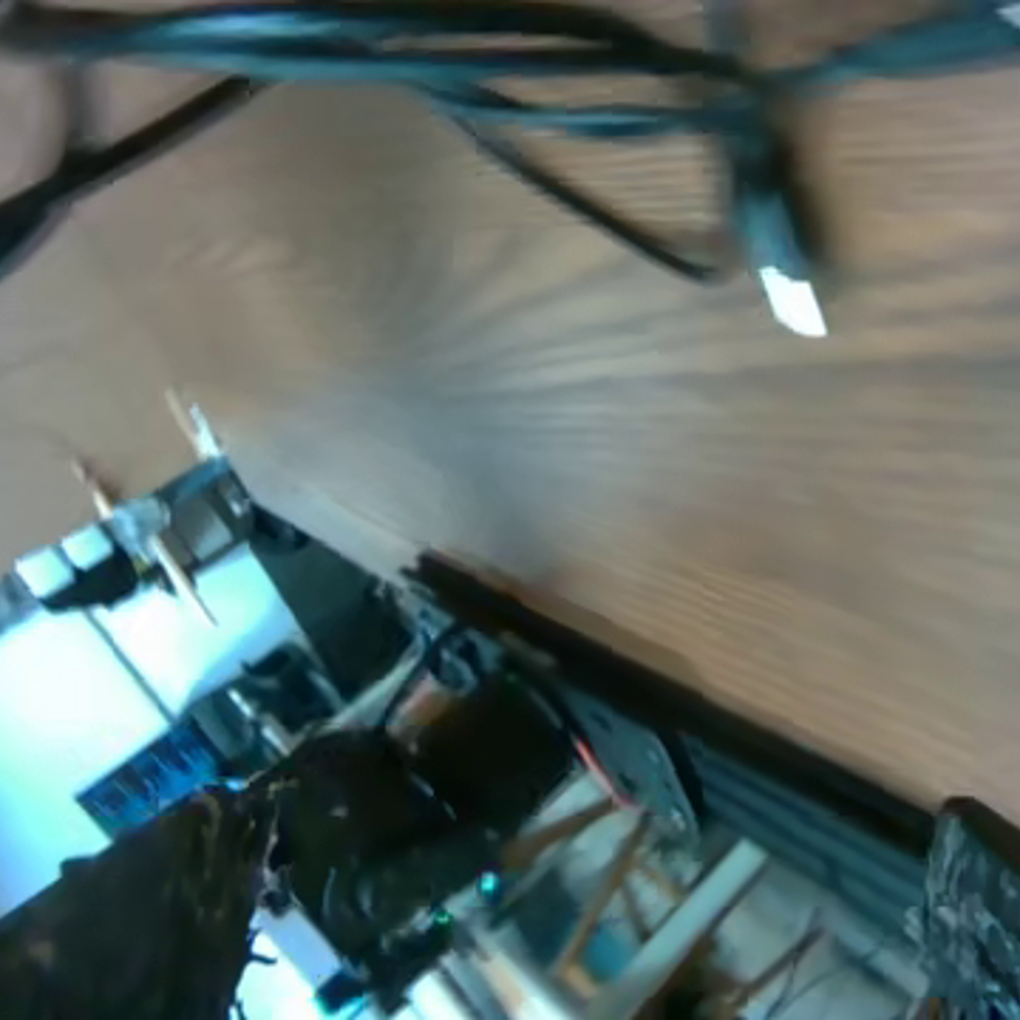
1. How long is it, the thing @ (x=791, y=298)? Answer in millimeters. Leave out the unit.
44
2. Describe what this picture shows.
A blurry, tilted view shows a brown wood-grain surface with dark cables across the top and a cluttered room with assorted equipment at the lower left.
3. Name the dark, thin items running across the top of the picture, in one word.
Cables
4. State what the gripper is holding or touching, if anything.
The gripper does not appear to be holding anything.
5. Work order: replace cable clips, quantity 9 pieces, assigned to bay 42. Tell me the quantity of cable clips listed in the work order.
The work order lists 9 pieces.
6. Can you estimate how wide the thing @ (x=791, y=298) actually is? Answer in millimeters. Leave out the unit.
15
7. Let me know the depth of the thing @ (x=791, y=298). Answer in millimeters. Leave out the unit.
218
